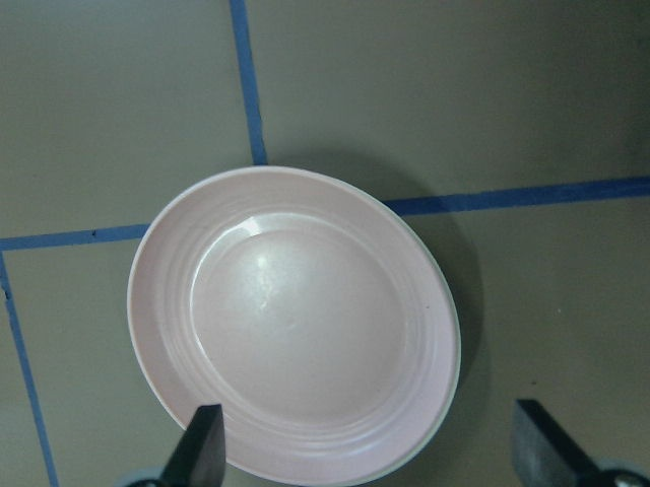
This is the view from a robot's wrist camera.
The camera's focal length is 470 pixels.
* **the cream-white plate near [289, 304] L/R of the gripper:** Left
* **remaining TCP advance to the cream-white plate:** 14.7 cm
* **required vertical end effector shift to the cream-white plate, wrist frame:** Up: 0.2 cm
